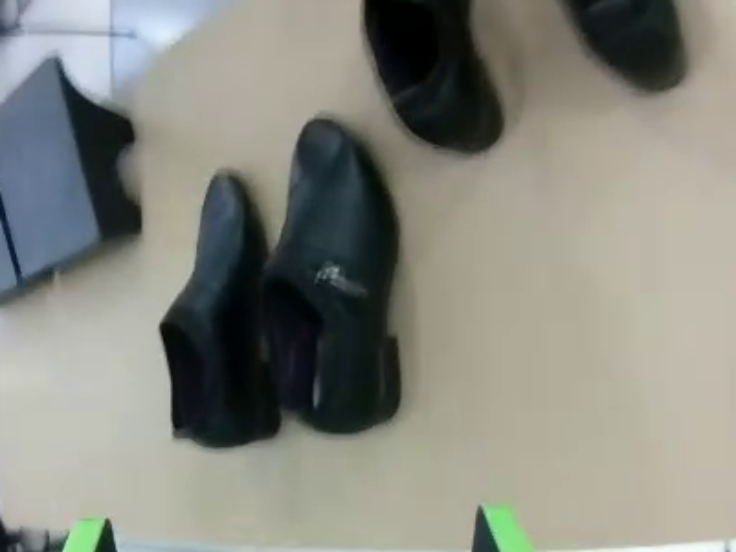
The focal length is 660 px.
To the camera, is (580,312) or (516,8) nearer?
(580,312)

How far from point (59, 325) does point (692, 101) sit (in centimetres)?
82.3

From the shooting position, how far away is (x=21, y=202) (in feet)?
2.624

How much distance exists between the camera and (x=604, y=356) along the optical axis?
43.6cm

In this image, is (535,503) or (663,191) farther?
(535,503)

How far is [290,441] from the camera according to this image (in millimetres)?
595

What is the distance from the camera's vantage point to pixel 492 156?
0.501m

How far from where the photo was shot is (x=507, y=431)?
0.475 meters

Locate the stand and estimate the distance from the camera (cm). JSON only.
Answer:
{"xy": [39, 178], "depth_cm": 76.8}

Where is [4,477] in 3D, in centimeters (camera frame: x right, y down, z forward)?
(-60.5, 33.4, 96.5)

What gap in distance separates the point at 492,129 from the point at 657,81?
12.9cm

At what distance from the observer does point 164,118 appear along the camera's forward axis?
29.67 inches

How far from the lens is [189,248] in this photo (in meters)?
0.704

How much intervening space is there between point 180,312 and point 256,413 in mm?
112

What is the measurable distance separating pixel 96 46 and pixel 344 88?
101.40 inches

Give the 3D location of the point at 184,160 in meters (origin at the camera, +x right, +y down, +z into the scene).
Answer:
(-0.203, -0.132, 0.723)

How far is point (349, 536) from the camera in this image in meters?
0.547

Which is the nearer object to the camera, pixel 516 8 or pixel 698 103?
pixel 698 103
